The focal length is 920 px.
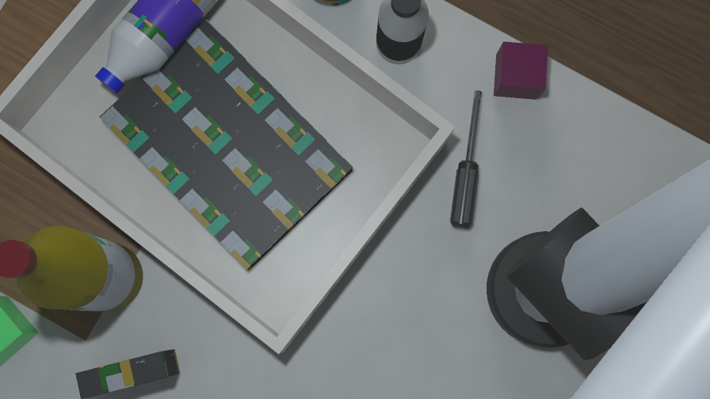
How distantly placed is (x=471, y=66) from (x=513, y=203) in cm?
16.5

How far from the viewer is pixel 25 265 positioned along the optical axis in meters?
0.724

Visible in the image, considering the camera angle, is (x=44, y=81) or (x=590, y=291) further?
(x=44, y=81)

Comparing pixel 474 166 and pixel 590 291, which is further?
pixel 474 166

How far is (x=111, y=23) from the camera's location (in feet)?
3.470

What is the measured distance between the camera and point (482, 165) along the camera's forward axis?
1.044m

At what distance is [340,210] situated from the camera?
3.385ft

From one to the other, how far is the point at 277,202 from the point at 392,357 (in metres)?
0.213

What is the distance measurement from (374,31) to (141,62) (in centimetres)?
26.7

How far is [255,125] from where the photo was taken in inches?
40.14

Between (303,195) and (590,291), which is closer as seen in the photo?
(590,291)

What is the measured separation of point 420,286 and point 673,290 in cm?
52.7

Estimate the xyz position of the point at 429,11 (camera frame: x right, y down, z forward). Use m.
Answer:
(0.087, -0.218, 1.067)

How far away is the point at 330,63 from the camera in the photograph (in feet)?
3.449

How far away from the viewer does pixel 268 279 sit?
102.1 cm

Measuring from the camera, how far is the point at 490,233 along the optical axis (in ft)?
3.391

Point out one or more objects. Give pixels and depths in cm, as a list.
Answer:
- bottle [149, 38]: 97.7 cm
- book [227, 144]: 101.7 cm

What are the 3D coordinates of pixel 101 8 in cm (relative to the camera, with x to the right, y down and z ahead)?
(-27.8, -21.0, 101.2)
